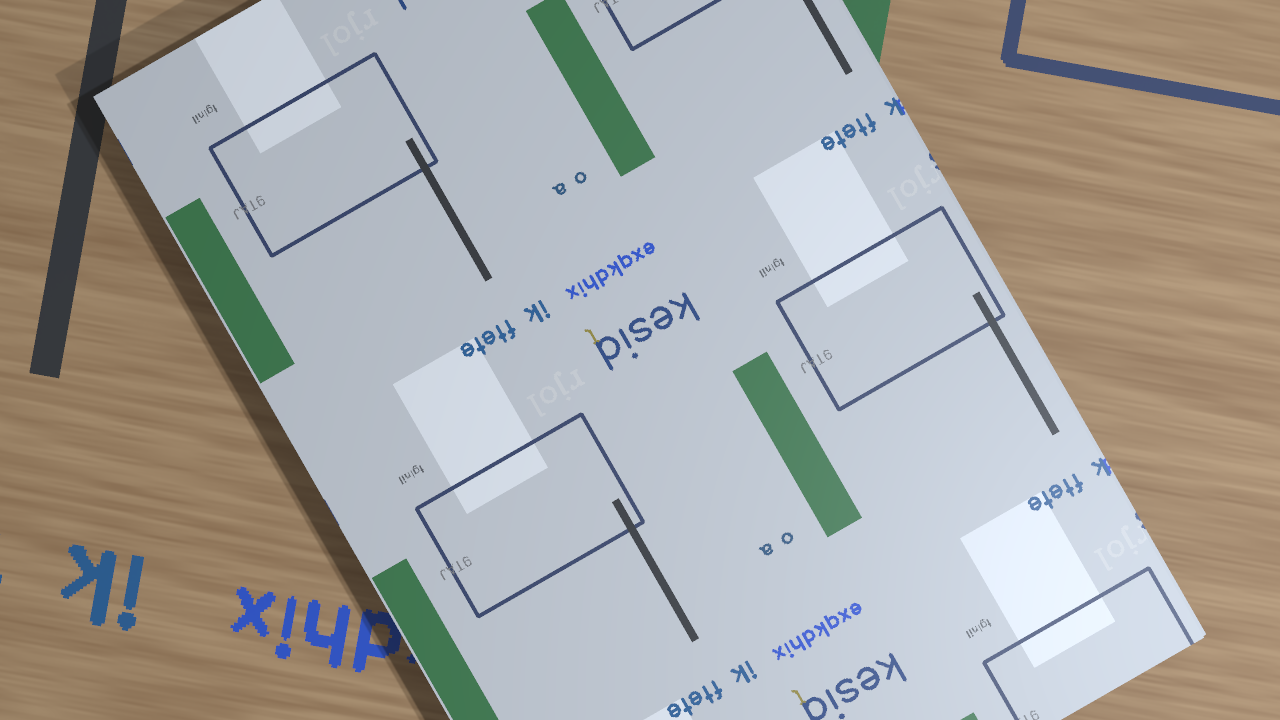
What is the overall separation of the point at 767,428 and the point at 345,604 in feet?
0.354

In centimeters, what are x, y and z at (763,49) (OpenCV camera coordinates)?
(2.7, -6.7, 30.0)

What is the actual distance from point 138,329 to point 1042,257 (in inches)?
8.33

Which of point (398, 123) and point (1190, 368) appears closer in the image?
point (398, 123)

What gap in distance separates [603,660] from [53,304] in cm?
15.3

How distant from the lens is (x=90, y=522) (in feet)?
1.065

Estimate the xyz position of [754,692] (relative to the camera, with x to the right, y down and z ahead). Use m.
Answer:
(0.025, 0.072, 0.300)

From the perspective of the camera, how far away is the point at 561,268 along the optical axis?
30.0cm

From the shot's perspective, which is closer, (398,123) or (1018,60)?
(398,123)

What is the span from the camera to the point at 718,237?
300mm

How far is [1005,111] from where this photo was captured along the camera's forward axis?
1.066 ft

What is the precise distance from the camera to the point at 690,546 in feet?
0.984

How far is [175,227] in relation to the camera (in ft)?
0.985

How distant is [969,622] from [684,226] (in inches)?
4.14

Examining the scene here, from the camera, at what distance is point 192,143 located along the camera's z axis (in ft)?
0.985

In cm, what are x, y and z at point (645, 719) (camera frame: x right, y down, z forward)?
(0.1, 7.8, 30.0)

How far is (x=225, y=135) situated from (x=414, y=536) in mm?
96

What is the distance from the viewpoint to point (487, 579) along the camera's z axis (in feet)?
0.984

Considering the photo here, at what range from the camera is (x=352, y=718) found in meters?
0.324
